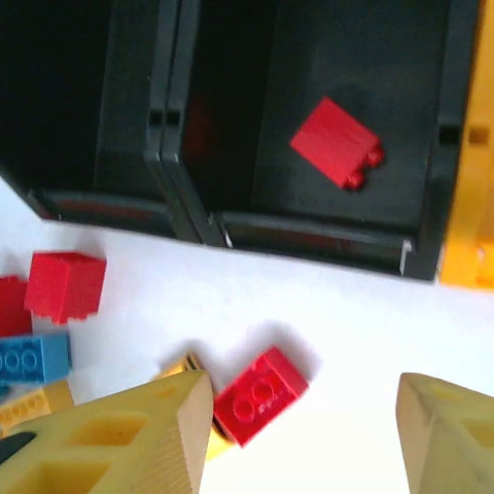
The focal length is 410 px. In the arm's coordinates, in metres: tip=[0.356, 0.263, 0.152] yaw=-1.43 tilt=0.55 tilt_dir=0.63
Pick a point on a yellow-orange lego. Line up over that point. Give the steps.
Yellow-orange lego: at (50, 398)
Spot straight below the gripper: (373, 311)
Error right in the image ≈ -0.219 m
Error up in the image ≈ -0.069 m
Image right, in the arm's axes = (cos(yaw), sin(yaw)) = (cos(-1.43), sin(-1.43)) = (0.140, -0.990)
Image up, in the arm's axes = (-sin(yaw), cos(yaw)) = (0.990, 0.140)
Move = error right × image right + error up × image up = -0.219 × (0.140, -0.990) + (-0.069) × (0.990, 0.140) = (-0.099, 0.207) m
Target = tip + move = (0.356, 0.263) + (-0.099, 0.207) = (0.257, 0.470) m
Length of the move = √((-0.099)² + 0.207²) = 0.229 m
Lined up to begin with (within 0.02 m)? 0.229 ≥ 0.02, so no
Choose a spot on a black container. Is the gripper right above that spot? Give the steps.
Black container: at (252, 66)
Spot straight below the gripper: (373, 311)
Error right in the image ≈ -0.063 m
Error up in the image ≈ 0.134 m
Image right, in the arm's axes = (cos(yaw), sin(yaw)) = (cos(-1.43), sin(-1.43)) = (0.140, -0.990)
Image up, in the arm's axes = (-sin(yaw), cos(yaw)) = (0.990, 0.140)
Move = error right × image right + error up × image up = -0.063 × (0.140, -0.990) + 0.134 × (0.990, 0.140) = (0.124, 0.081) m
Target = tip + move = (0.356, 0.263) + (0.124, 0.081) = (0.480, 0.344) m
Length of the move = √(0.124² + 0.081²) = 0.148 m
Lined up (within 0.02 m)? 0.148 ≥ 0.02, so no
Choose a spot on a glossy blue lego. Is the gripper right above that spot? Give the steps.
Glossy blue lego: at (35, 359)
Spot straight below the gripper: (373, 311)
Error right in the image ≈ -0.225 m
Error up in the image ≈ -0.041 m
Image right, in the arm's axes = (cos(yaw), sin(yaw)) = (cos(-1.43), sin(-1.43)) = (0.140, -0.990)
Image up, in the arm's axes = (-sin(yaw), cos(yaw)) = (0.990, 0.140)
Move = error right × image right + error up × image up = -0.225 × (0.140, -0.990) + (-0.041) × (0.990, 0.140) = (-0.072, 0.217) m
Target = tip + move = (0.356, 0.263) + (-0.072, 0.217) = (0.284, 0.480) m
Length of the move = √((-0.072)² + 0.217²) = 0.229 m
Lined up (within 0.02 m)? 0.229 ≥ 0.02, so no
